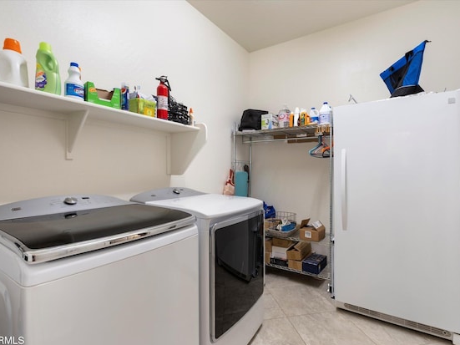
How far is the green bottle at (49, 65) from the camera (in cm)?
103.7
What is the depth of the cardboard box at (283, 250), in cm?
256.2
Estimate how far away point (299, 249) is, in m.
2.479
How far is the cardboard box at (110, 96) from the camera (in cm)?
128.3
